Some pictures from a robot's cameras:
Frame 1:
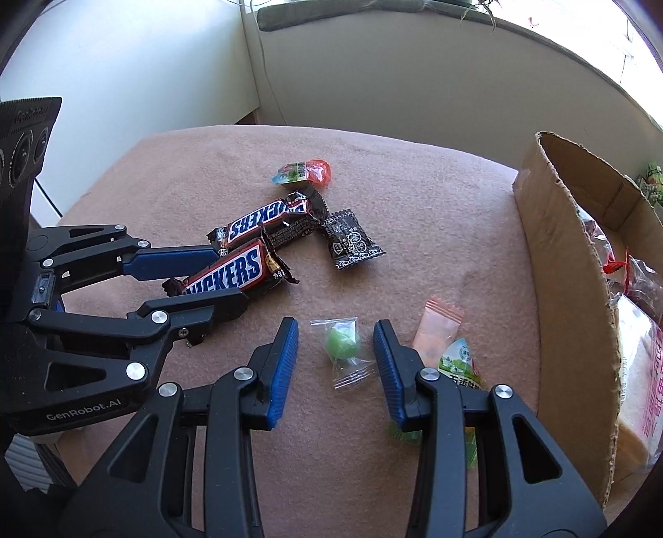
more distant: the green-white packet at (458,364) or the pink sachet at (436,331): the pink sachet
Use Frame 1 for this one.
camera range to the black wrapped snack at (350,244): 15 centimeters
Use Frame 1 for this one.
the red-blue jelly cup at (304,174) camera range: 17 centimeters
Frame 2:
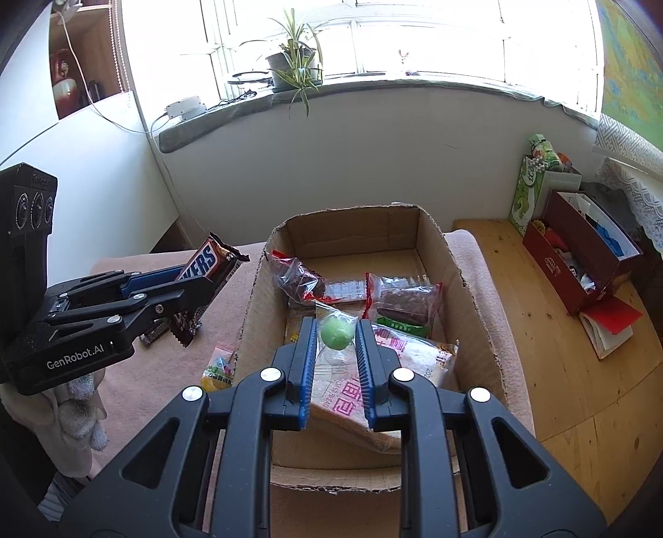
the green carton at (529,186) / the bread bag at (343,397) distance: 79 centimeters
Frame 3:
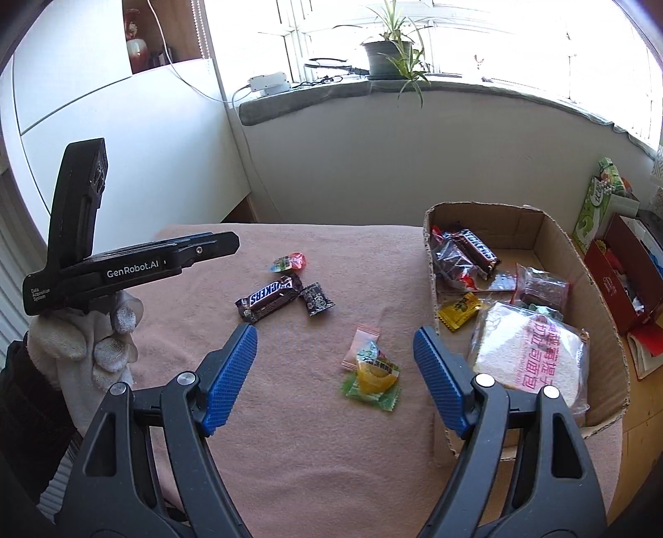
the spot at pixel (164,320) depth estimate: 29 centimeters
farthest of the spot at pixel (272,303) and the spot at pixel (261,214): the spot at pixel (261,214)
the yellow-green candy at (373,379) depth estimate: 19 centimeters
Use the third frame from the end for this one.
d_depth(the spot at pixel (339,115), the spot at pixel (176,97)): 21 centimeters
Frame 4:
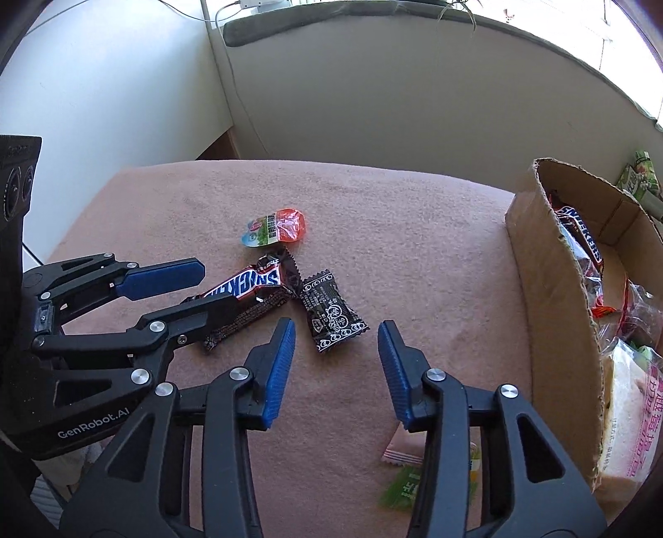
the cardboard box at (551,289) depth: 9 centimeters
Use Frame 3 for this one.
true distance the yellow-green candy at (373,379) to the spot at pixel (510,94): 72 centimeters
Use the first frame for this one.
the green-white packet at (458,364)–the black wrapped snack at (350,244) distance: 9 centimeters
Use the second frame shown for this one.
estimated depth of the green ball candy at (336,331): 11 centimeters
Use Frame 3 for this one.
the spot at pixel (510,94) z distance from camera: 43 centimeters
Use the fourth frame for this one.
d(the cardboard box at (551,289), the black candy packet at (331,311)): 12 centimeters
